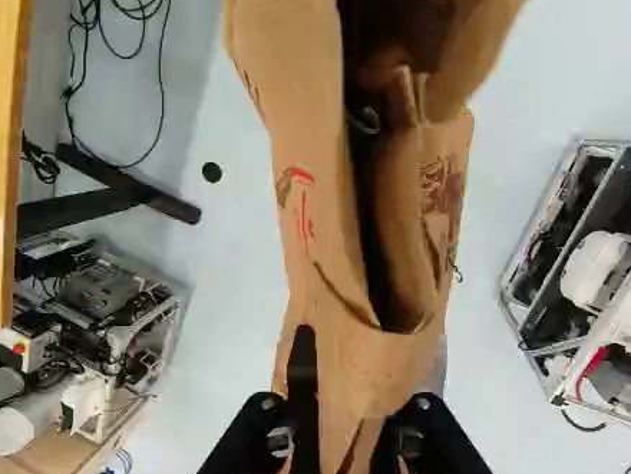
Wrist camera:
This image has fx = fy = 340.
Query: Work out whether pixel x=438, y=428 or pixel x=471, y=220 is the more distant one.
A) pixel x=471, y=220
B) pixel x=438, y=428
Result: A
Query: Compute the norm of the vector from pixel x=554, y=115 to pixel x=518, y=435.
A) 61.2 centimeters
B) 122.6 centimeters
Result: B
Query: Identify whichever of pixel x=554, y=115 and pixel x=116, y=196 lies farther from the camera.
A) pixel x=554, y=115
B) pixel x=116, y=196
Result: B
Query: How far into the scene is pixel x=218, y=369, counting from the camera?
A) 153.1 centimeters
B) 45.1 centimeters
C) 282.1 centimeters
D) 83.1 centimeters
Result: A
Query: How far away from the viewer does pixel x=582, y=467 sit?
A) 126.1 centimeters
B) 242.7 centimeters
Result: A
Query: What distance is pixel x=518, y=435 from the camera at?
A) 69.2 centimeters
B) 128.4 centimeters
Result: B
Query: how far is it pixel x=438, y=428 to pixel x=582, y=467
A) 113.0 centimeters
B) 181.5 centimeters
Result: B
